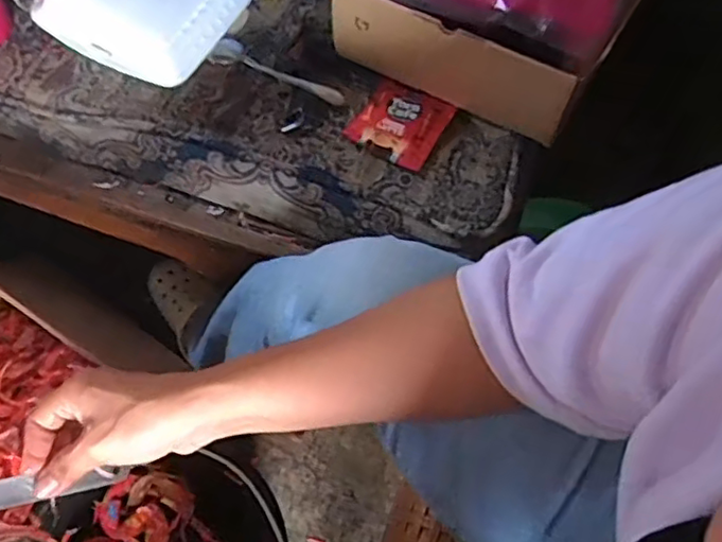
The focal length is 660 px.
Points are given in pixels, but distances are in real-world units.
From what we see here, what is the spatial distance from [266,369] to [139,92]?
1.365 feet

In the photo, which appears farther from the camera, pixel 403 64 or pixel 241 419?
pixel 403 64

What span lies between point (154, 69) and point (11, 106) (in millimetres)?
185

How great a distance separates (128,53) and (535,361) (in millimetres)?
490

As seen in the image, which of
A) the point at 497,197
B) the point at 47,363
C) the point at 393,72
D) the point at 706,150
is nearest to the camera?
the point at 497,197

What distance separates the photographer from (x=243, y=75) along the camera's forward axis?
0.695m

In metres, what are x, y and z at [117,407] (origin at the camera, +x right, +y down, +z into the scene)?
(-0.149, 0.083, 0.391)

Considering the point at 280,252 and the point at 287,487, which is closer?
the point at 280,252

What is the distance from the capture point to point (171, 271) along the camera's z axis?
93.2 cm

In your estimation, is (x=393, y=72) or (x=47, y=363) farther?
(x=47, y=363)

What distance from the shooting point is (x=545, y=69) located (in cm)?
60.6

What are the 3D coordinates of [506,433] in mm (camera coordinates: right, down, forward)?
(98, 111, 471)

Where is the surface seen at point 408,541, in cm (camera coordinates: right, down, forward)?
(3.9, 22.8, 57.5)

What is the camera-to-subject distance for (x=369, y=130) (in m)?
0.674

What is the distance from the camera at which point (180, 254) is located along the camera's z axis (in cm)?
76.0

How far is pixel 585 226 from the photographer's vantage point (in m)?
0.397

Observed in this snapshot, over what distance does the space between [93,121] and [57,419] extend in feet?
1.242

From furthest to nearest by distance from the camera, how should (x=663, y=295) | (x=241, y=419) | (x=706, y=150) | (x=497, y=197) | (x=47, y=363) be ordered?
1. (x=706, y=150)
2. (x=47, y=363)
3. (x=497, y=197)
4. (x=241, y=419)
5. (x=663, y=295)

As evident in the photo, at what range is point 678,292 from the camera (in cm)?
27.6

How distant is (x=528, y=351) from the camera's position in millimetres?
387

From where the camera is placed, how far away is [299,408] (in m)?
0.416

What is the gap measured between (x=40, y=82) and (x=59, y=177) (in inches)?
4.19

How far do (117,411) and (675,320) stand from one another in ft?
0.987
